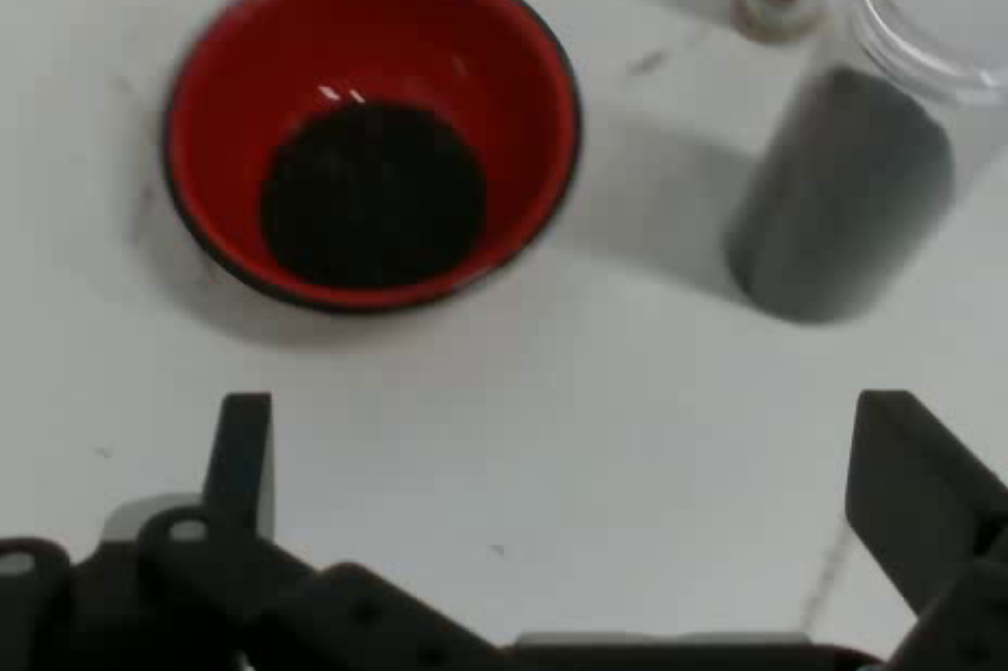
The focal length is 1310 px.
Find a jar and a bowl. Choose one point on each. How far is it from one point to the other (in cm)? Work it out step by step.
Jar: pixel (883, 133), depth: about 38.1 cm
Bowl: pixel (376, 124), depth: about 53.4 cm
Offset in the image plane: about 14.4 cm
Depth offset = 53.4 - 38.1 = 15.3 cm
Straight-line distance = sqrt(offset in the image plane^2 + depth offset^2) = sqrt(14.4^2 + 15.3^2) = 21.0 cm
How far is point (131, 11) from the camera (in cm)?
57.8
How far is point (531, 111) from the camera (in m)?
0.498
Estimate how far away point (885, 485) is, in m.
0.172
